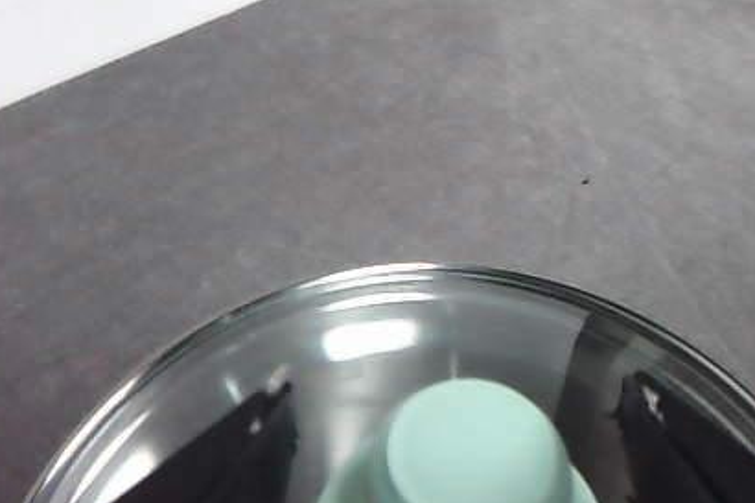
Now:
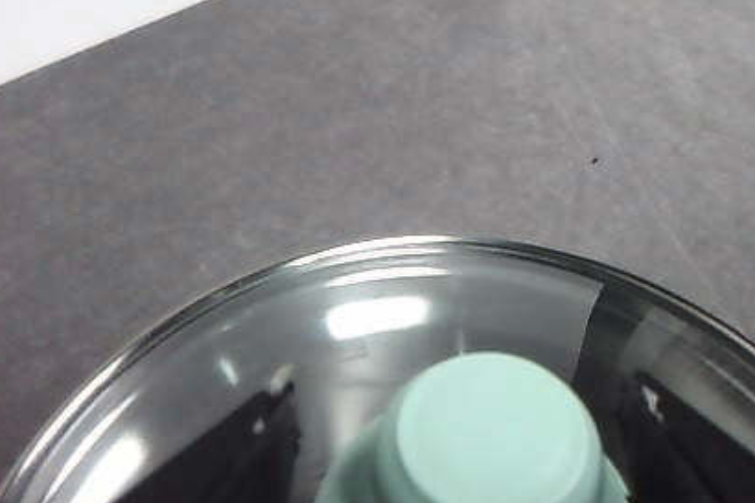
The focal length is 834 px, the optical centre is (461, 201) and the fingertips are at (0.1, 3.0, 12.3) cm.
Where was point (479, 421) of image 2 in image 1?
[463, 448]
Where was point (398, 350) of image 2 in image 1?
[392, 371]
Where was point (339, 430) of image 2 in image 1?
[336, 446]
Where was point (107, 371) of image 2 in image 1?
[122, 391]
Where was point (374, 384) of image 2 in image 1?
[369, 402]
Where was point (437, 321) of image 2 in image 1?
[429, 343]
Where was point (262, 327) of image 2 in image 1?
[264, 348]
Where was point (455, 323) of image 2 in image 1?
[446, 345]
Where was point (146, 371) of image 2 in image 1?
[157, 390]
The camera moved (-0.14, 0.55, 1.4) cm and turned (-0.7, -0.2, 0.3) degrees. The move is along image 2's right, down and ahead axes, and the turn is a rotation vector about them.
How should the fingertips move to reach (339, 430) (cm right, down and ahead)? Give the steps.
In image 1: (336, 446)
Lens distortion: small
Corrected for the turn = (336, 446) rotated by (0.7, 0.2, -0.3) degrees = (341, 435)
Shift in y = 435 - 430 = 5 px, too small to triangulate
Depth ~ 18.2 cm
Right of the camera = (x - centre x) * depth / focal length = (339 - 461) * 18.2 / 834 = -2.7 cm
Down from the camera = (y - centre y) * depth / focal length = (430 - 201) * 18.2 / 834 = 5.0 cm
From the fingertips = (right, down, depth) - fingertips = (-2.7, 5.0, 18.2) - (0.1, 3.0, 12.3) = (-2.8, 2.0, 5.9) cm
Would the fingertips close on that exact spot? no
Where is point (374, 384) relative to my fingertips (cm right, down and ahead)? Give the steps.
In image 1: (369, 402)
Lens distortion: small
Corrected for the turn = (369, 402) rotated by (0.7, 0.2, -0.3) degrees = (373, 392)
Shift in y = 392 - 384 = 8 px, too small to triangulate
Depth ~ 18.7 cm
Right of the camera = (x - centre x) * depth / focal length = (374 - 461) * 18.7 / 834 = -2.0 cm
Down from the camera = (y - centre y) * depth / focal length = (384 - 201) * 18.7 / 834 = 4.1 cm
From the fingertips = (right, down, depth) - fingertips = (-2.0, 4.1, 18.7) - (0.1, 3.0, 12.3) = (-2.1, 1.1, 6.4) cm
Would the fingertips close on that exact spot? no
